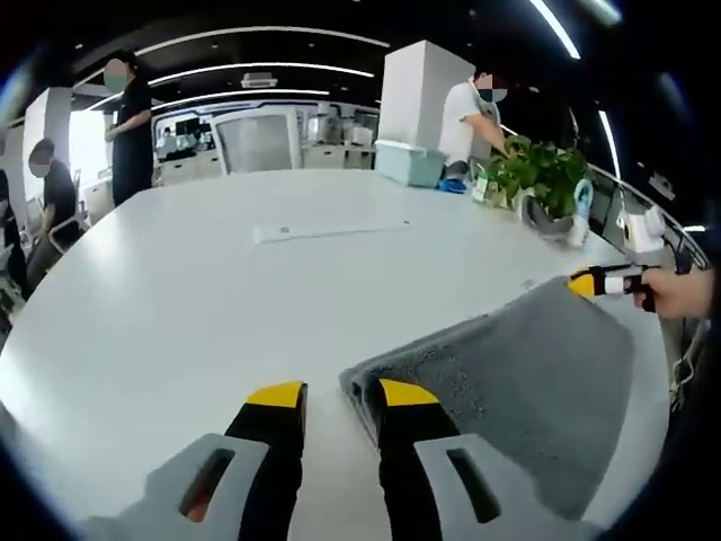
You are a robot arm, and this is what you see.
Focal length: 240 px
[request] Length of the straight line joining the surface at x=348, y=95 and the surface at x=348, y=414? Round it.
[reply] 652 centimetres.
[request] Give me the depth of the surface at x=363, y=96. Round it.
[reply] 475 centimetres.
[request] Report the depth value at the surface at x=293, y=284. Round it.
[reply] 22 centimetres.
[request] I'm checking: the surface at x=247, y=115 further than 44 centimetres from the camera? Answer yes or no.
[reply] Yes.
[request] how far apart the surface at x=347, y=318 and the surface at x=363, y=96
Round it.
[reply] 639 centimetres.
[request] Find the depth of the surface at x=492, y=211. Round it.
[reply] 59 centimetres.
